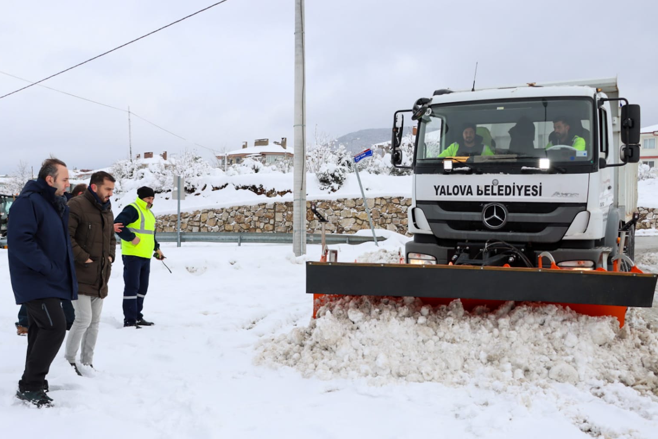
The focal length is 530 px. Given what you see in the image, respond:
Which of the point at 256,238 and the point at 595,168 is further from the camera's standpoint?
the point at 256,238

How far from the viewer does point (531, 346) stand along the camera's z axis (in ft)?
14.4

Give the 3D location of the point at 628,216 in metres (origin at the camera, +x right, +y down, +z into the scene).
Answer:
(4.85, -0.06, 8.55)

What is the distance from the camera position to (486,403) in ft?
12.4

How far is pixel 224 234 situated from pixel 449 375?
44.7 ft

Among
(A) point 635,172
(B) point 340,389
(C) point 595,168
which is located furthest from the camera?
(A) point 635,172

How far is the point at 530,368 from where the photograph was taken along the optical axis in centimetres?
421

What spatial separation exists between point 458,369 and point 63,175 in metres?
3.35

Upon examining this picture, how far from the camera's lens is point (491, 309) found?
4961 millimetres

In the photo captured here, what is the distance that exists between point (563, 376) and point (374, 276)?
1714 mm

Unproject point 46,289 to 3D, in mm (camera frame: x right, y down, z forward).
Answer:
(-1900, 470, 3590)

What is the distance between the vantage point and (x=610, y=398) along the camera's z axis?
3838 millimetres

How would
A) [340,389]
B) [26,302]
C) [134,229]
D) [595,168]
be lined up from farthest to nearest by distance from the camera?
1. [134,229]
2. [595,168]
3. [340,389]
4. [26,302]

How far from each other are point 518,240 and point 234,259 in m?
7.45

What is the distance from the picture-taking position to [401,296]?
506cm

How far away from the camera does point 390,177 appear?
958 inches

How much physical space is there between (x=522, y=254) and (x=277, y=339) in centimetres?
256

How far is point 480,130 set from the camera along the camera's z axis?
18.3 feet

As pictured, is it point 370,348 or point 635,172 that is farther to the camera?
point 635,172

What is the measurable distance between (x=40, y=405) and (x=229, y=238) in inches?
533

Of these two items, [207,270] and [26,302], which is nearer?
[26,302]

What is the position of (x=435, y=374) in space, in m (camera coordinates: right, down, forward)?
(0.85, 1.24, 4.25)

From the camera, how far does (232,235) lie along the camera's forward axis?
17.1 m
